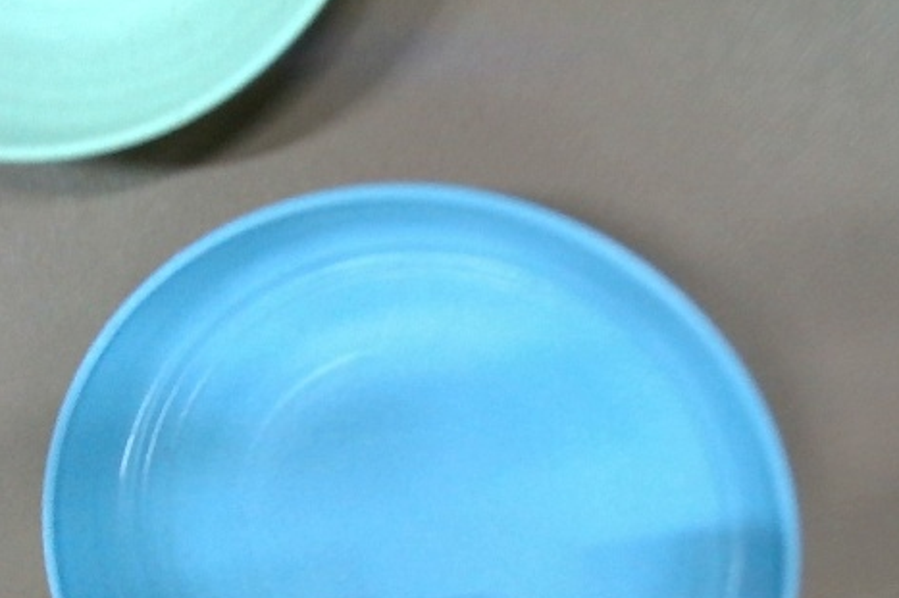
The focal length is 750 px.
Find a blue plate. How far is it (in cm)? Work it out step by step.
Pixel: (389, 418)
Endpoints: (47, 487), (786, 462)
Size in the image = √((786 − 47)² + (487 − 462)²) = 739 px
True size ≈ 18.9 cm
Distance from the camera = focal length × true size / size in the image = 750 × 18.9 / 739 = 19.2 cm
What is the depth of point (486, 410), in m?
0.204
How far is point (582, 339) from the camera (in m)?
0.196
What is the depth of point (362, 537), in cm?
21.3
